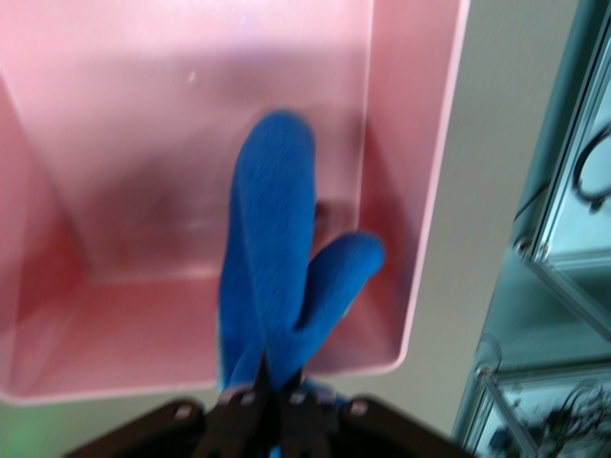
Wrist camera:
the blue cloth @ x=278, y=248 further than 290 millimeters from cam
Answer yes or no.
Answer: no
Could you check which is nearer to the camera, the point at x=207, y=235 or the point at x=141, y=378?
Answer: the point at x=141, y=378
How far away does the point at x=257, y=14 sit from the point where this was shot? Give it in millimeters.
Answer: around 211 millimeters
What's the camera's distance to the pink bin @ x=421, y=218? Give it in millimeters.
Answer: around 184 millimeters
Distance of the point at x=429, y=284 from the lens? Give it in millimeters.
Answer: around 336 millimeters
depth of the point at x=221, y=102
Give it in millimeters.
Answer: around 234 millimeters
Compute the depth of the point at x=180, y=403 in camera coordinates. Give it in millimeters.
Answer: around 110 millimeters
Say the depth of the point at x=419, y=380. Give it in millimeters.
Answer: around 405 millimeters
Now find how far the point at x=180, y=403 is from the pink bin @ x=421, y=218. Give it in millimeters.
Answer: around 133 millimeters
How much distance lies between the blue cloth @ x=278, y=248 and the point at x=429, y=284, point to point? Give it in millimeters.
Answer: around 225 millimeters
